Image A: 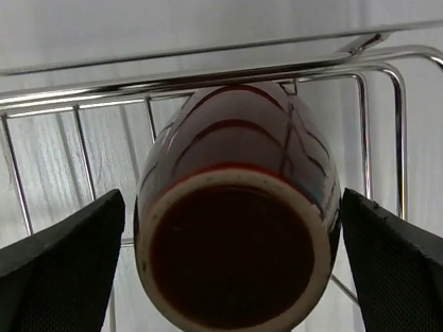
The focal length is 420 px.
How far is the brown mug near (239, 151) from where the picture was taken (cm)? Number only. 9.1
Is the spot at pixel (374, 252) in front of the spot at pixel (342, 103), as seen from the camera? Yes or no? Yes
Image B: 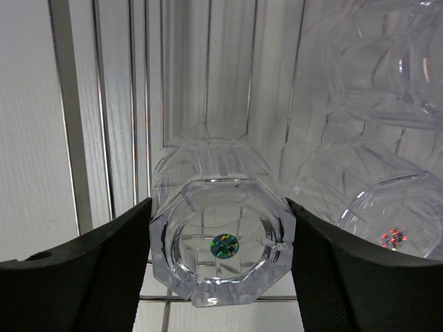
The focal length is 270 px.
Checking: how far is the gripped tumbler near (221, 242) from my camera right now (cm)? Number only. 12.1
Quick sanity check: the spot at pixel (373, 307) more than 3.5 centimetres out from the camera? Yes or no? Yes
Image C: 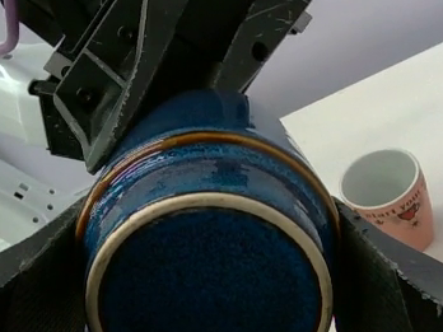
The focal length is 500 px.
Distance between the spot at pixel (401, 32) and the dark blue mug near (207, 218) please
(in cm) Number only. 69.1
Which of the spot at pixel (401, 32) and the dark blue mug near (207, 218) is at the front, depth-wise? dark blue mug near (207, 218)
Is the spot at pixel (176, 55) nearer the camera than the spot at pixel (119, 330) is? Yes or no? No
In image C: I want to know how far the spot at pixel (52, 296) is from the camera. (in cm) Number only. 10.7
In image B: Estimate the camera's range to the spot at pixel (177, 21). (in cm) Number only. 19.5
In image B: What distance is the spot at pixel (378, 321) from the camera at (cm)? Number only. 6.2
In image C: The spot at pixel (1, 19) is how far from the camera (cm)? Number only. 69.9
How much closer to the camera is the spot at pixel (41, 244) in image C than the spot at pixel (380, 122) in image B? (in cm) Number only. 11.7
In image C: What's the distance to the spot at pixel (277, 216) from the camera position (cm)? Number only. 9.6
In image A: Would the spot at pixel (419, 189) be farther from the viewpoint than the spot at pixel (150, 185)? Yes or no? Yes
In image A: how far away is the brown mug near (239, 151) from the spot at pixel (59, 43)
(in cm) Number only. 13.0
